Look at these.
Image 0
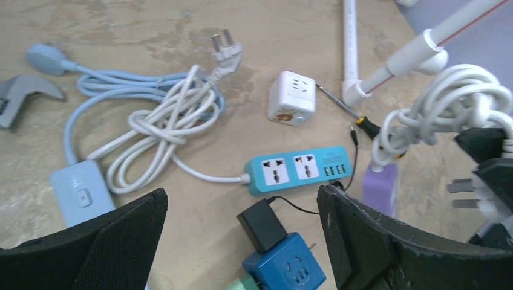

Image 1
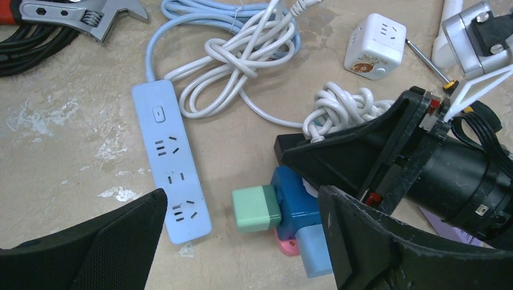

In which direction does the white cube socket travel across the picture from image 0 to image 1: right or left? right
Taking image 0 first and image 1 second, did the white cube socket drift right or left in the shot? right
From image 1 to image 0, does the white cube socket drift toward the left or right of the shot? left
